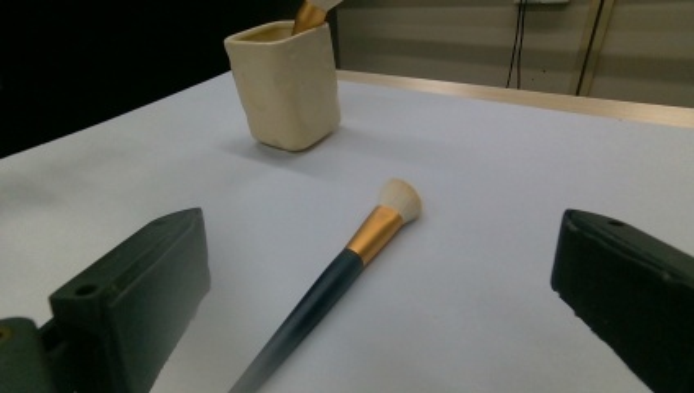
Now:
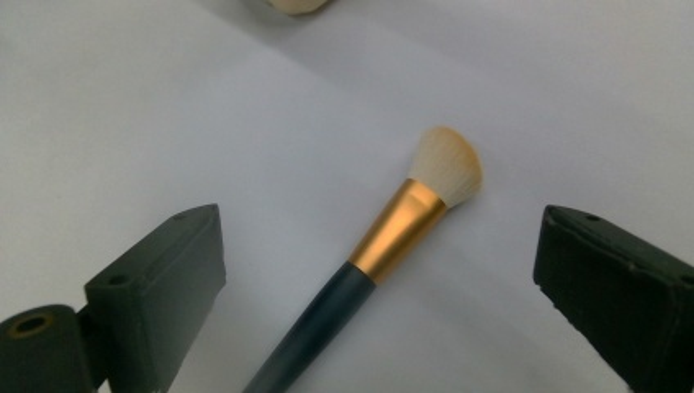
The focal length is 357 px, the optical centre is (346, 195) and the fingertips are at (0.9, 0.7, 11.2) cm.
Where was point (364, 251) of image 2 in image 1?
[354, 242]
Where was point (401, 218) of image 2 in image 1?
[376, 224]
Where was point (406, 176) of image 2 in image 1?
[375, 205]
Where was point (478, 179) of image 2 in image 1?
[419, 201]
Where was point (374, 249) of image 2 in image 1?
[360, 241]
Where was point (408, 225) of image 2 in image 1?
[380, 227]
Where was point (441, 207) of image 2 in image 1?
[399, 219]
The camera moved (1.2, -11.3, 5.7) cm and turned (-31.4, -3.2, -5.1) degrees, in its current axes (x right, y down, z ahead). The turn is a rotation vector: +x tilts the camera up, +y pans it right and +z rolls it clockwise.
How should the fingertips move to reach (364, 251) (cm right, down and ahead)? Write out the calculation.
Match in image 1: (354, 242)
Lens distortion: small
With the camera's turn undone = (354, 242) rotated by (31.4, 3.2, 5.1) degrees = (381, 38)
Parallax in y = 38 − 251 = -213 px
Pixels from centre = 38 − 195 = -157 px
Depth = (focal length × move down − pixels from centre × move ahead) / parallax = (357 × (-11.3) − (-157) × 5.7) / (-213) = (-4034.1 − (-894.9)) / (-213) = -3139.2 / (-213) = 14.7 cm
Right of the camera = (x − centre x) × depth / focal length = (364 − 346) × 14.7 / 357 = 0.7 cm
Down from the camera = (y − centre y) × depth / focal length = (251 − 195) × 14.7 / 357 = 2.3 cm
Offset = (right, down, depth) − fingertips = (0.7, 2.3, 14.7) − (0.9, 0.7, 11.2) = (-0.2, 1.6, 3.5) cm
If I closed now, would that point be between the fingertips? no
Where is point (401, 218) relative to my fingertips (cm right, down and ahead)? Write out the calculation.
Match in image 1: (376, 224)
Lens distortion: small
With the camera's turn undone = (376, 224) rotated by (31.4, 3.2, 5.1) degrees = (408, 19)
Parallax in y = 19 − 218 = -199 px
Pixels from centre = 19 − 195 = -176 px
Depth = (focal length × move down − pixels from centre × move ahead) / parallax = (357 × (-11.3) − (-176) × 5.7) / (-199) = (-4034.1 − (-1003.2)) / (-199) = -3030.9 / (-199) = 15.2 cm
Right of the camera = (x − centre x) × depth / focal length = (401 − 346) × 15.2 / 357 = 2.3 cm
Down from the camera = (y − centre y) × depth / focal length = (218 − 195) × 15.2 / 357 = 1.0 cm
Offset = (right, down, depth) − fingertips = (2.3, 1.0, 15.2) − (0.9, 0.7, 11.2) = (1.4, 0.3, 4.0) cm
If I closed now, would that point be between the fingertips? no
